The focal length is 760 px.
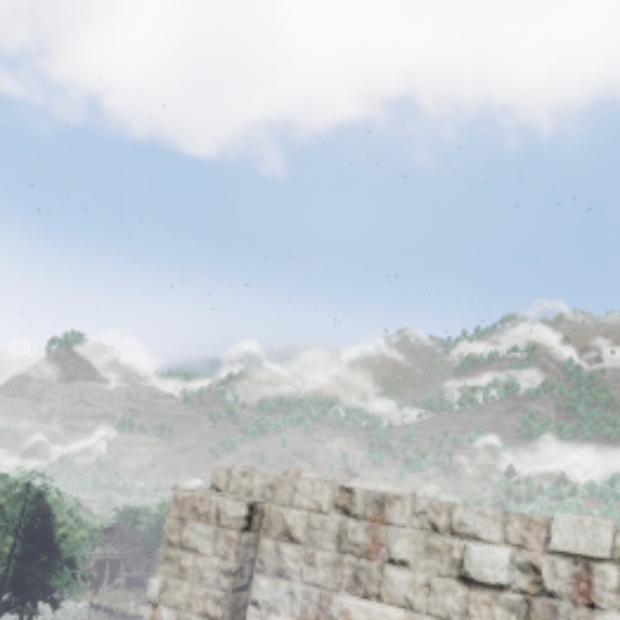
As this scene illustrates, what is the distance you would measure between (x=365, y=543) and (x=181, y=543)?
2.43m

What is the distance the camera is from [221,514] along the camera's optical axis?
28.3 ft

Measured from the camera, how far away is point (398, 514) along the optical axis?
7.77m

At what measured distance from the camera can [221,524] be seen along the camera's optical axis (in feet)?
28.1

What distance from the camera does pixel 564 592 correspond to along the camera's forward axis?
6.58 metres

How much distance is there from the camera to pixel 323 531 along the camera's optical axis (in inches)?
323

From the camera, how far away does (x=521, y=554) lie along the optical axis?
6.92 meters

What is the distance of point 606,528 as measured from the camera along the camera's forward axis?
6526 millimetres

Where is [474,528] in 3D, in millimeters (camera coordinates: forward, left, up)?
(7271, -1639, -2244)

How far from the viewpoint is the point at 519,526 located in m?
7.04

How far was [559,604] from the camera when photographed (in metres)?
6.56

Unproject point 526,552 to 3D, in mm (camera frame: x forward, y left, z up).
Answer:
(6905, -2062, -2364)

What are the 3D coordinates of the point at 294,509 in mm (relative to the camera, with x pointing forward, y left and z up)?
(8498, 180, -2400)
